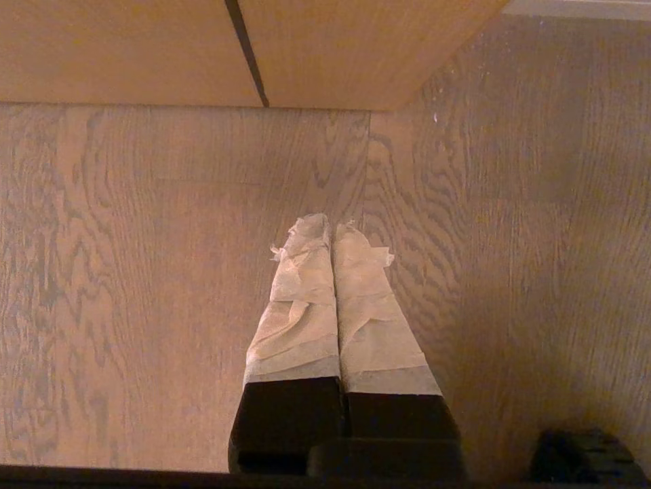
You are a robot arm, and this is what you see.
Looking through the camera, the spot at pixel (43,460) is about 23 inches away.
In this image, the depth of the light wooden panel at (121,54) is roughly 13 inches.
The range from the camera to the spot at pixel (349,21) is 11 inches.
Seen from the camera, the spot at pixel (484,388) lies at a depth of 24 inches.
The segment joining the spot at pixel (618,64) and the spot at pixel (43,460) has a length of 36 inches.
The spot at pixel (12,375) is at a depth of 22 inches.
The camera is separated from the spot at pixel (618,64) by 23 inches.
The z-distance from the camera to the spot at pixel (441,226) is 23 inches.
